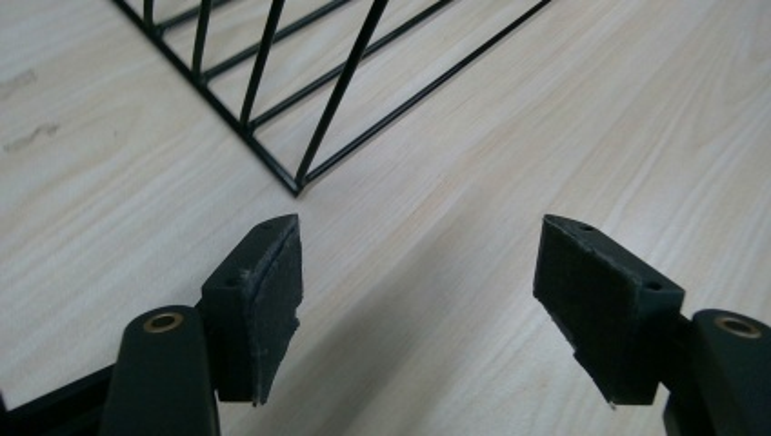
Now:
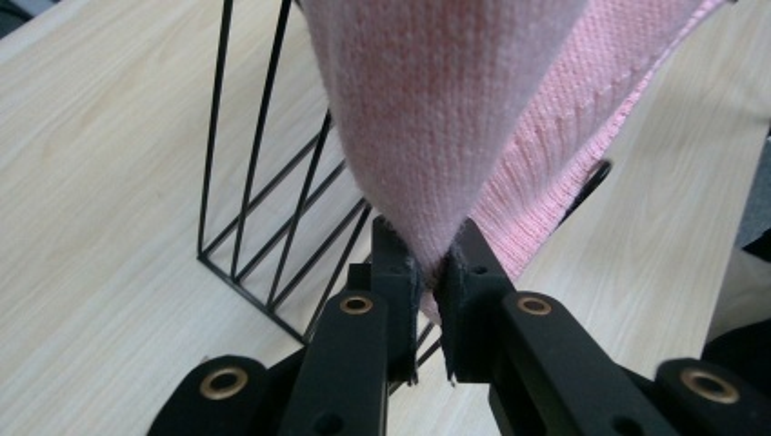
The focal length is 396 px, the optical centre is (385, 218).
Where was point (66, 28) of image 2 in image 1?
out of view
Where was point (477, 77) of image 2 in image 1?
moved
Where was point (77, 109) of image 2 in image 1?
out of view
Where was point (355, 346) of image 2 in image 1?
on the gripper
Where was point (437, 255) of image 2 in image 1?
moved
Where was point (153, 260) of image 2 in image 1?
out of view
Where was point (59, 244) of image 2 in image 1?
out of view
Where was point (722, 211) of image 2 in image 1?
out of view
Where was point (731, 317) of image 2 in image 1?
out of view
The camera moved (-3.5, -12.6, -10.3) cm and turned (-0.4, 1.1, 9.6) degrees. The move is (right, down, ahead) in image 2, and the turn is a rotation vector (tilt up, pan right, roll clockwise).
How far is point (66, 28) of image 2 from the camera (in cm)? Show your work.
Match in image 1: out of view, so can't triangulate
Estimated depth ≈ 34.1 cm
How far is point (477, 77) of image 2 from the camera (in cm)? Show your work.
Match in image 1: it moved, so can't triangulate
Estimated depth ≈ 6.2 cm
